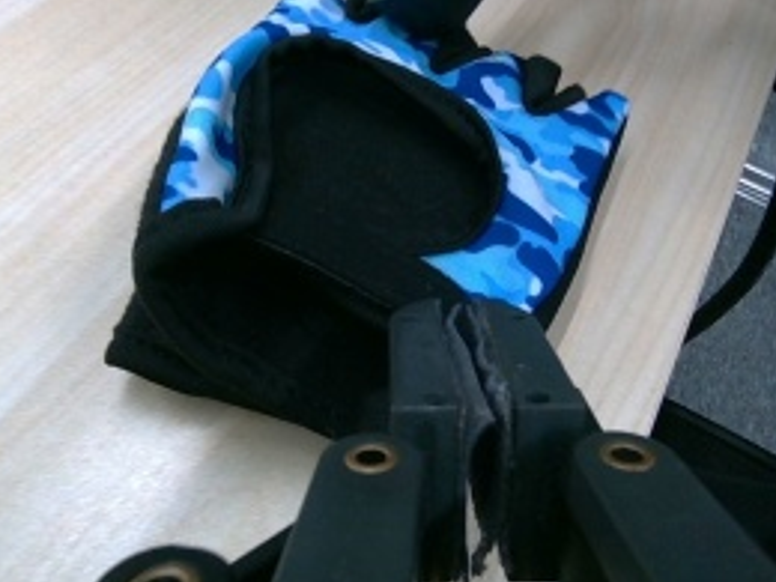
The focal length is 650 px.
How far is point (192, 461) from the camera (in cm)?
12.1
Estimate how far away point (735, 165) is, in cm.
18.5
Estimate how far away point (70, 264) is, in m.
0.138
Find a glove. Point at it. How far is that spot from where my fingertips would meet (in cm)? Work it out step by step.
Where the fingertips would meet: at (461, 350), depth ≈ 11.4 cm
Glove: at (380, 168), depth ≈ 13.1 cm
Ahead = object depth - fingertip depth = 13.1 - 11.4 = 1.7 cm
Right of the fingertips ≈ -1.5 cm
Down from the fingertips ≈ -3.6 cm
Distance = √(ahead² + right² + down²) = √(1.7² + (-1.5)² + (-3.6)²) = 4.3 cm
